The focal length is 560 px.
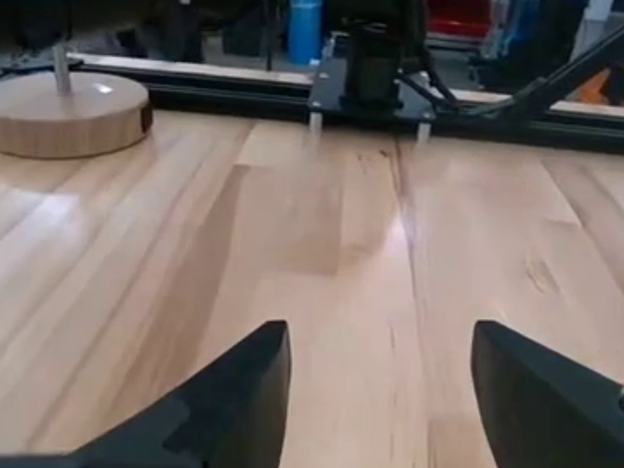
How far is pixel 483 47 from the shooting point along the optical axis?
3.55 metres

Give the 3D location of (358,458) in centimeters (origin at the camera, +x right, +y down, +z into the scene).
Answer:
(1.9, 9.2, 22.5)

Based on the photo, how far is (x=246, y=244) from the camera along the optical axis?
0.36 meters

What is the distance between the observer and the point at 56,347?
26.8 centimetres

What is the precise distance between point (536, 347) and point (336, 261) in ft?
0.86

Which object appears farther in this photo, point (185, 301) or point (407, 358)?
point (185, 301)

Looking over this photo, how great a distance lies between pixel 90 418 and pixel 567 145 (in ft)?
1.66

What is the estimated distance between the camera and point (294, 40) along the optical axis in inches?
131.81

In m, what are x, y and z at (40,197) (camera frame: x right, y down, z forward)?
(-0.189, -0.025, 0.397)

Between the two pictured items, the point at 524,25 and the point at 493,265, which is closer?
the point at 493,265

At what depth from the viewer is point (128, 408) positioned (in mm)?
239

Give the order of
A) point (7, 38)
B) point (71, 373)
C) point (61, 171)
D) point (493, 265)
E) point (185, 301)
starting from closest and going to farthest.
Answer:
point (7, 38) → point (71, 373) → point (185, 301) → point (493, 265) → point (61, 171)

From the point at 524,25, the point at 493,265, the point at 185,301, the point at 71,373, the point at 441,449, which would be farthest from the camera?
the point at 524,25

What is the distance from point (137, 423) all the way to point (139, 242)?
300 mm

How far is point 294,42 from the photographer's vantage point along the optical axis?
3.35 metres

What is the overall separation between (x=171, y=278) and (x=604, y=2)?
3795 mm

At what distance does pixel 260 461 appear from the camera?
3.19 inches

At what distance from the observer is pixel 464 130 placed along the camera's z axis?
560mm

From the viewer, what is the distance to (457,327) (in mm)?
301

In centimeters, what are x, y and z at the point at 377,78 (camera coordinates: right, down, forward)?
(6.4, -15.0, 54.4)

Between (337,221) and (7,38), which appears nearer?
(7,38)

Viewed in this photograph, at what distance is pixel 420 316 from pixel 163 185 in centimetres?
22.4

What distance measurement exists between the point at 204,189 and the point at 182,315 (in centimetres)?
15.1
